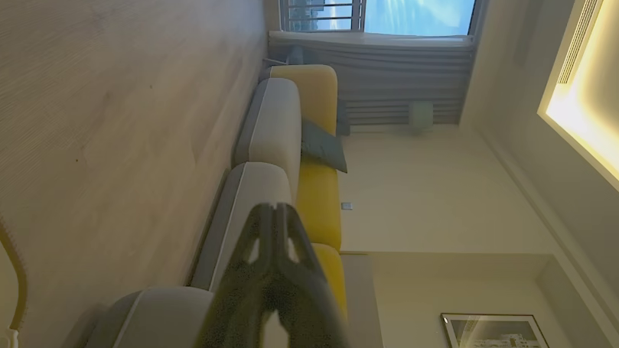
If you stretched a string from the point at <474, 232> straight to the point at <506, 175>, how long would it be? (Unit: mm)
952 mm

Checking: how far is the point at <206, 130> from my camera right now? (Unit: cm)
168.6 cm

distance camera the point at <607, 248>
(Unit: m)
2.611 m

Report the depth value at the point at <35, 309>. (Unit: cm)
62.3 cm

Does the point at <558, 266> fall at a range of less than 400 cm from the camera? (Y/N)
Y

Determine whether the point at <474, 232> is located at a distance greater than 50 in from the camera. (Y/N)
Y

